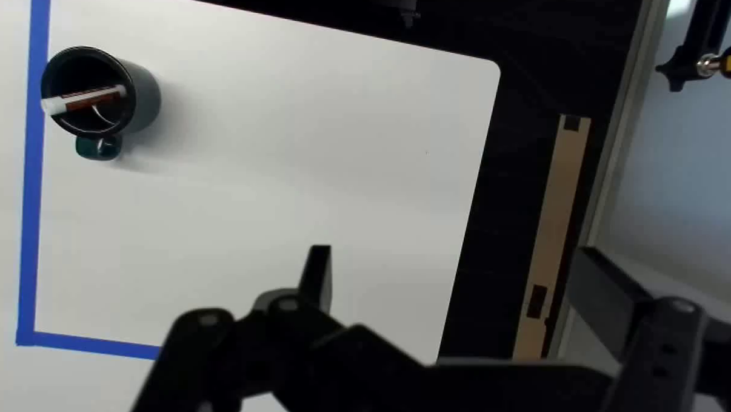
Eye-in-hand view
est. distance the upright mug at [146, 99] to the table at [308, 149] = 8 inches
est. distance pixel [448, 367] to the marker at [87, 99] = 23 inches
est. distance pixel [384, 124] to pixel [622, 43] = 46 inches
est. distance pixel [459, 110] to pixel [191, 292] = 19 inches
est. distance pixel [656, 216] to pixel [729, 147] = 10 inches
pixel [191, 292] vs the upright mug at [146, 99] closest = The upright mug at [146, 99]
